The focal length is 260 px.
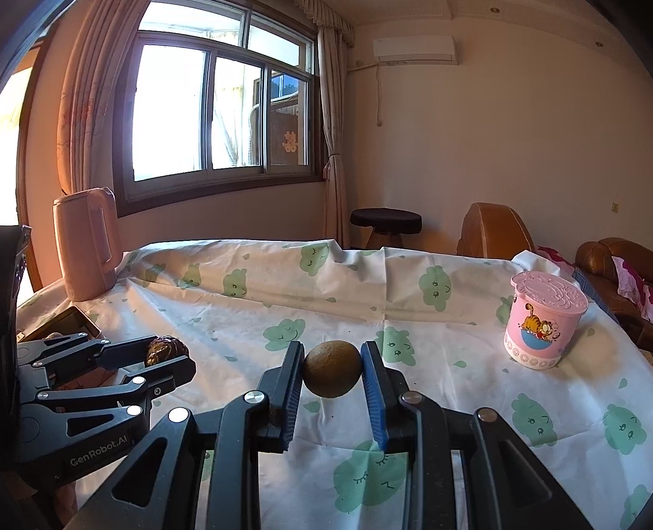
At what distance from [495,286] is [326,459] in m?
0.307

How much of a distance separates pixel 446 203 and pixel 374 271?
2123 millimetres

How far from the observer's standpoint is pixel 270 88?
1.574 m

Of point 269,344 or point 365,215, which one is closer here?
point 269,344

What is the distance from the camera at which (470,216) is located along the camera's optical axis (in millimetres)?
1419

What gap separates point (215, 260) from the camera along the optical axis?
39.5 cm

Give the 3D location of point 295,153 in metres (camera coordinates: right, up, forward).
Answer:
(-0.277, 1.012, 2.137)

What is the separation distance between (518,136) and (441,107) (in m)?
0.741

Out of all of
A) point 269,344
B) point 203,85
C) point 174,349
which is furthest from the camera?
point 203,85

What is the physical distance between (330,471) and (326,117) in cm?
238.9

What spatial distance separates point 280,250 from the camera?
1.265 feet

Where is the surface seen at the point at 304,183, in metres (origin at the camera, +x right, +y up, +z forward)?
(-0.191, 0.692, 2.093)

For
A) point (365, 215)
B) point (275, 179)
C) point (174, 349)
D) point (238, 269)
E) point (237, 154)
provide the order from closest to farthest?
point (174, 349), point (238, 269), point (237, 154), point (275, 179), point (365, 215)

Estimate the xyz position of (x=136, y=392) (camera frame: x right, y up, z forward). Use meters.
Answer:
(-0.095, -0.061, 0.088)

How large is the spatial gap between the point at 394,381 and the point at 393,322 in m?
0.220

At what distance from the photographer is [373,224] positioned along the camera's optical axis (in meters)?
1.951

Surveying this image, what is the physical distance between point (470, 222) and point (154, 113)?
1.977 m

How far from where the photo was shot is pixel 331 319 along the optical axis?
1.013 feet

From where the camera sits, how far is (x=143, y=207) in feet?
3.314

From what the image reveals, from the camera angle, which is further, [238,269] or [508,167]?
[508,167]

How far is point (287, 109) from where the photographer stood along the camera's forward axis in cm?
190.1

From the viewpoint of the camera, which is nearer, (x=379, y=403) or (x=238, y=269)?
(x=379, y=403)

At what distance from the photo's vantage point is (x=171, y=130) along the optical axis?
43.74 inches
